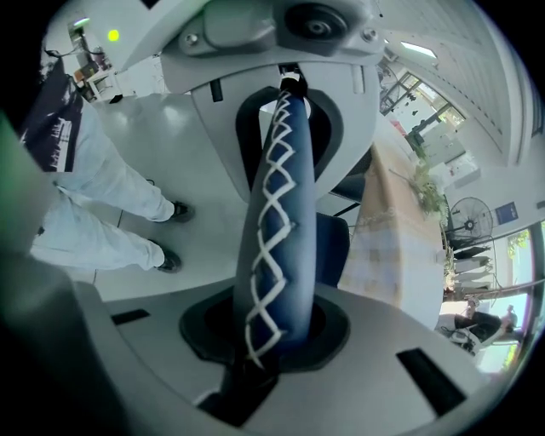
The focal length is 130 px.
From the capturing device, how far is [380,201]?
10.53 inches

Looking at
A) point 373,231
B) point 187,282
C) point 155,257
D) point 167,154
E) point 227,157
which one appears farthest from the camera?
point 167,154

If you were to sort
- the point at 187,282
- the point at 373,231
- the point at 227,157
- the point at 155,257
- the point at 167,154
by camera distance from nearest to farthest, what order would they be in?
the point at 227,157 < the point at 373,231 < the point at 155,257 < the point at 187,282 < the point at 167,154

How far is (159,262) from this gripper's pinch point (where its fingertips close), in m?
0.822

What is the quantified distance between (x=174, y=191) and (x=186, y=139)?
20.13 inches

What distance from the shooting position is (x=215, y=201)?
0.879m

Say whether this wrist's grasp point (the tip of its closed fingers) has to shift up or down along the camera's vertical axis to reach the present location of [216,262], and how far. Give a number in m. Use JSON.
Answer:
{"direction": "down", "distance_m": 0.263}

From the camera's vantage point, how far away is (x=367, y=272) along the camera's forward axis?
25.8cm

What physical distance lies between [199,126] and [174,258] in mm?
1163

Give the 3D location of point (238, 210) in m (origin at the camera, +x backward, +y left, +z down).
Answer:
(-0.915, 0.230, -0.028)

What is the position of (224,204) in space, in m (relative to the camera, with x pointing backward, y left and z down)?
(-0.893, 0.332, -0.070)

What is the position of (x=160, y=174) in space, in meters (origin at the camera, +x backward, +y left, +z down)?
(-0.797, 0.856, -0.315)

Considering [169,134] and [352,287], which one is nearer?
[352,287]

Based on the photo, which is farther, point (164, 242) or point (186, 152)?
point (186, 152)

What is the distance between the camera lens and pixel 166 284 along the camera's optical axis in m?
0.638

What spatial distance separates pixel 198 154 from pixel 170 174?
0.905 feet

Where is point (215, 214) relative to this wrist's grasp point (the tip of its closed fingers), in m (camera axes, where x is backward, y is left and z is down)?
(-0.752, 0.375, -0.056)

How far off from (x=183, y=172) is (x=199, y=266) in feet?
2.307

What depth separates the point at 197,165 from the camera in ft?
2.965

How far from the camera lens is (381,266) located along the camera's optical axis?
0.227 meters

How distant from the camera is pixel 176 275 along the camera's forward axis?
2.223 ft

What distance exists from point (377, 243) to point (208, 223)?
2.928 feet

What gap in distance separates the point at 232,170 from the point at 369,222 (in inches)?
14.22

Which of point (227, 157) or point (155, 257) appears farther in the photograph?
point (155, 257)

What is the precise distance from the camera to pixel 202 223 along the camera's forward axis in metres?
0.815

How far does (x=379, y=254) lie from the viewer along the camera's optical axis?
24.1 centimetres

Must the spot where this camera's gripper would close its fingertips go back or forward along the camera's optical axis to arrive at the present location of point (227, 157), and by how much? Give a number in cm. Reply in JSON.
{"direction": "back", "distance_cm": 3.1}
